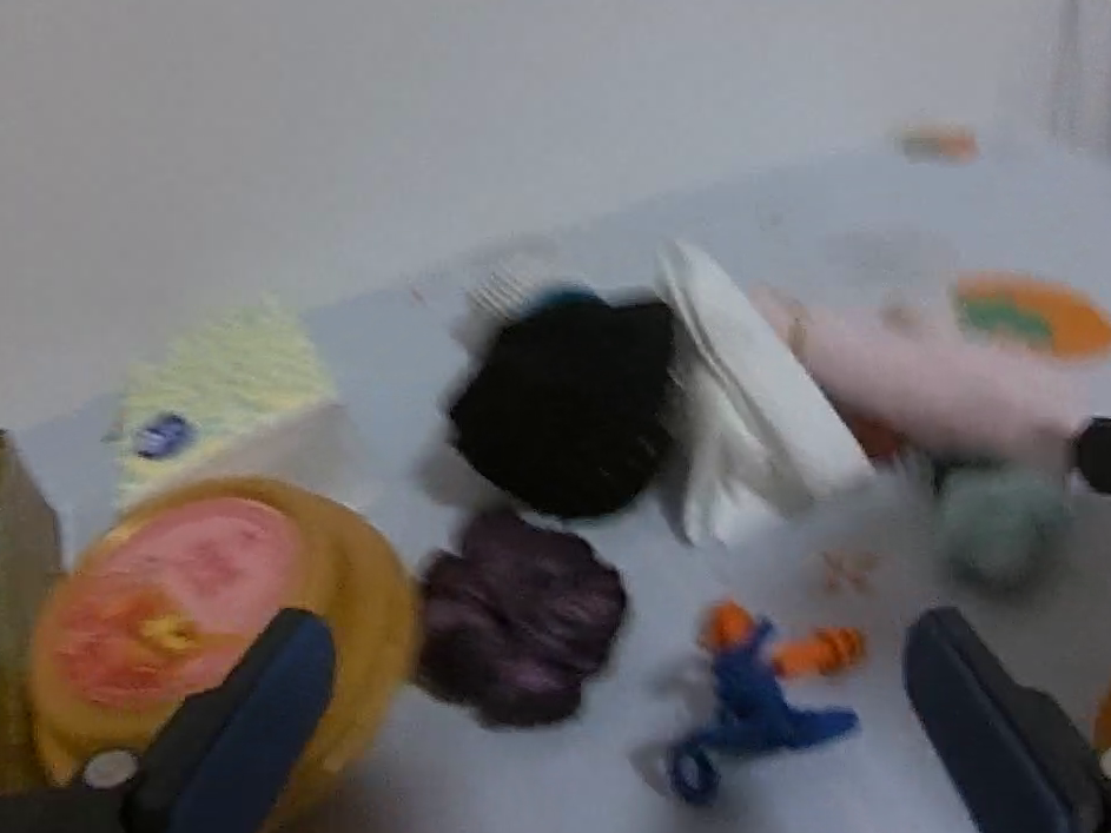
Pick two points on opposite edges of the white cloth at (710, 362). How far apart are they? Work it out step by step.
Real span: about 9.3 cm
Opposite edges: (660, 257), (784, 515)
Apparent span = sqrt((784 - 660)^2 + (515 - 257)^2) = 286 px
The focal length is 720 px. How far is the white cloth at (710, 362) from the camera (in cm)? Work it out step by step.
Distance = focal length * real span / apparent span = 720 * 9.3 / 286 = 23.4 cm
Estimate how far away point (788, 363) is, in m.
0.221
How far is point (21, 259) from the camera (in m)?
0.303
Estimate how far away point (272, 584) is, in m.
0.144
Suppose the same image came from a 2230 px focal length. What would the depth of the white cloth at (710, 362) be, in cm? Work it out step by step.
Distance = focal length * real span / apparent span = 2230 * 9.3 / 286 = 72.5 cm
